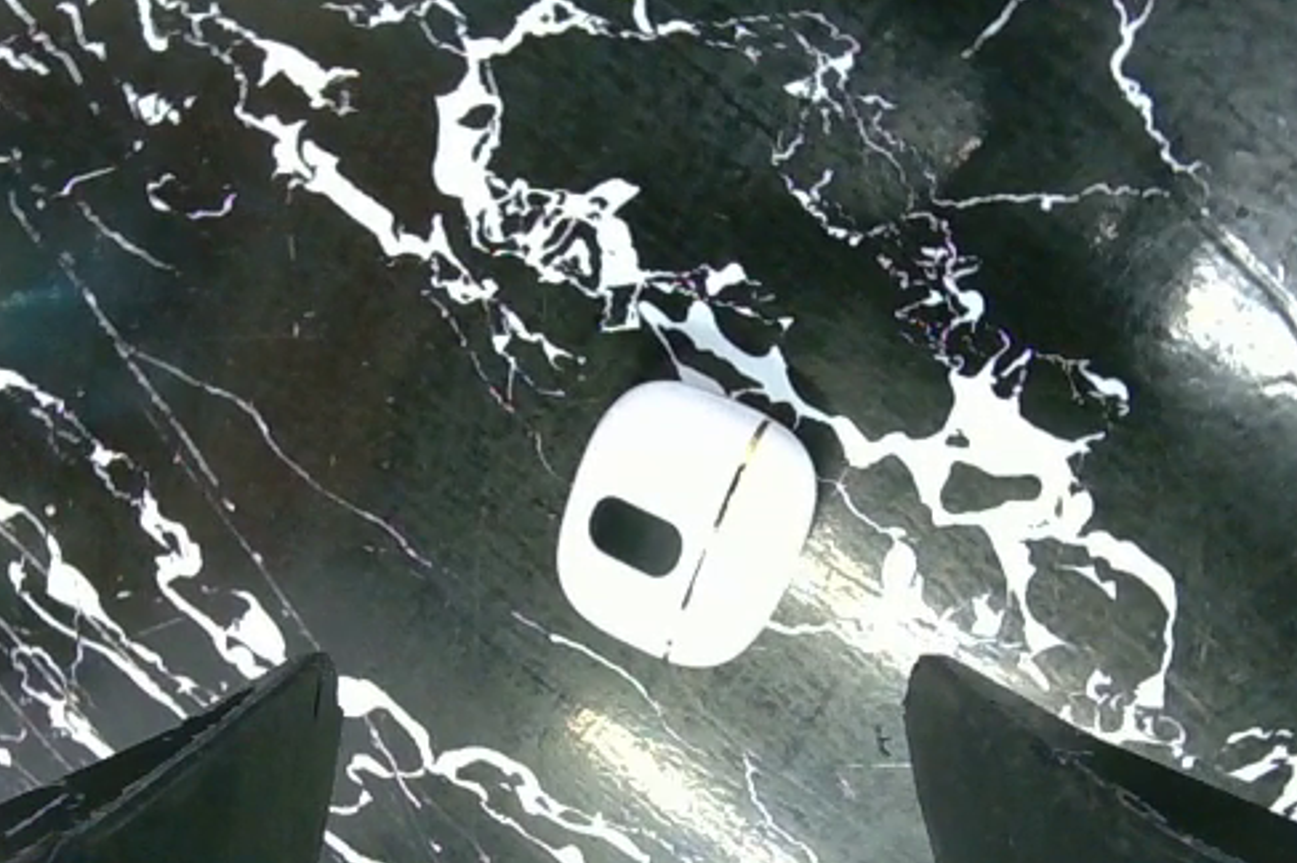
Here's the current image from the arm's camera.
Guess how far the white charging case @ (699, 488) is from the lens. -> 18.8 cm.
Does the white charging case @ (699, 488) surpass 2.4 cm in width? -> Yes.
